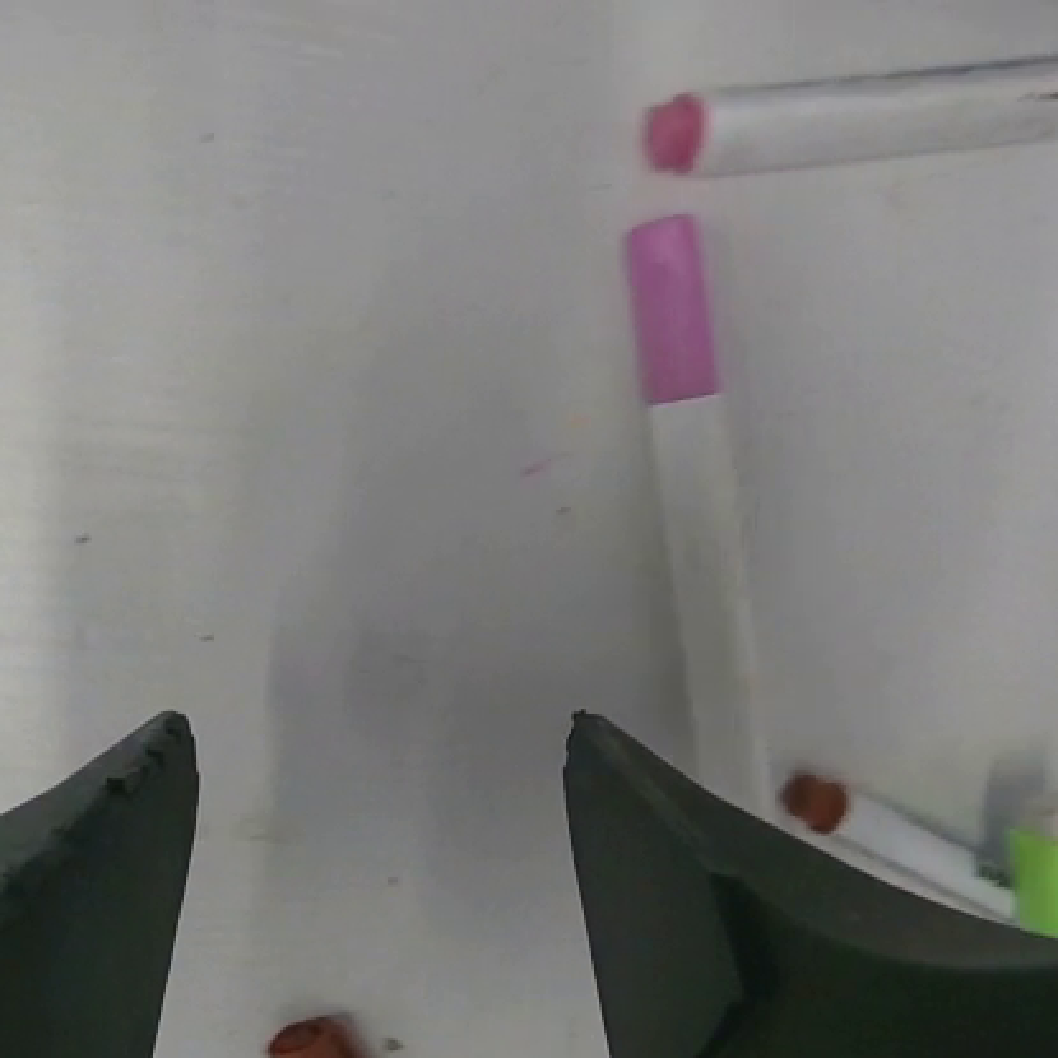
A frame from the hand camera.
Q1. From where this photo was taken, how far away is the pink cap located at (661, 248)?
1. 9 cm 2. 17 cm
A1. 2

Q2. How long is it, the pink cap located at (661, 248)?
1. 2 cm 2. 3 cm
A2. 2

